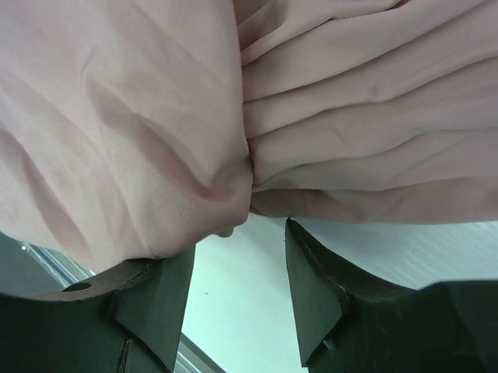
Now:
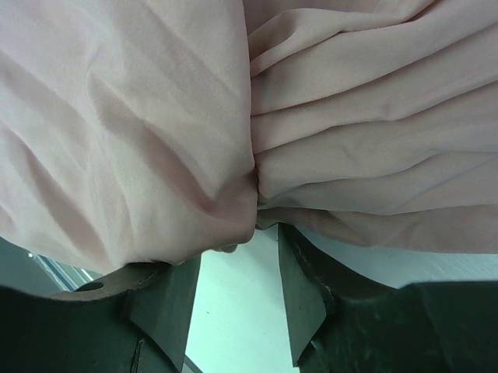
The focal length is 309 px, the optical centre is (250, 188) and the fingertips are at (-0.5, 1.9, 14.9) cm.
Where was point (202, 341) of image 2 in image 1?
[201, 321]
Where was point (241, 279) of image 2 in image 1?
[239, 260]
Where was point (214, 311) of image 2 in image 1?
[212, 292]
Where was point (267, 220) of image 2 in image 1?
[262, 202]
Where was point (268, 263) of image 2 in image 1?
[266, 244]
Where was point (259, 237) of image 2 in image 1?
[255, 218]
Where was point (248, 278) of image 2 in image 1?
[246, 259]
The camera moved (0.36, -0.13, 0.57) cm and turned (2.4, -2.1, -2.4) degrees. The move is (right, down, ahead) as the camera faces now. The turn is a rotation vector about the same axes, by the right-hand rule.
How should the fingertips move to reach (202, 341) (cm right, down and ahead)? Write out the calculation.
Match in image 1: (201, 321)
Lens distortion: small
Without the rotation = (201, 321) rotated by (-2.4, 2.1, 2.4) degrees = (206, 334)
Parallax in y = 334 − 341 = -7 px, too small to triangulate
Depth by eye ≈ 23.6 cm
Right of the camera = (x − centre x) × depth ÷ focal length = (202 − 250) × 23.6 ÷ 309 = -3.7 cm
Down from the camera = (y − centre y) × depth ÷ focal length = (341 − 188) × 23.6 ÷ 309 = 11.7 cm
Offset = (right, down, depth) − fingertips = (-3.7, 11.7, 23.6) − (-0.5, 1.9, 14.9) = (-3.2, 9.8, 8.7) cm
Between the fingers? no
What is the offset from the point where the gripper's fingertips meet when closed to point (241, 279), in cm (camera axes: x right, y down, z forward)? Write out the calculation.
Match in image 1: (239, 260)
Lens distortion: small
Without the rotation = (239, 260) rotated by (-2.4, 2.1, 2.4) degrees = (247, 273)
Parallax in x = 247 − 241 = 6 px, too small to triangulate
Depth by eye ≈ 17.8 cm
Right of the camera = (x − centre x) × depth ÷ focal length = (241 − 250) × 17.8 ÷ 309 = -0.5 cm
Down from the camera = (y − centre y) × depth ÷ focal length = (279 − 188) × 17.8 ÷ 309 = 5.2 cm
Offset = (right, down, depth) − fingertips = (-0.5, 5.2, 17.8) − (-0.5, 1.9, 14.9) = (0.0, 3.3, 2.9) cm
Between the fingers? no
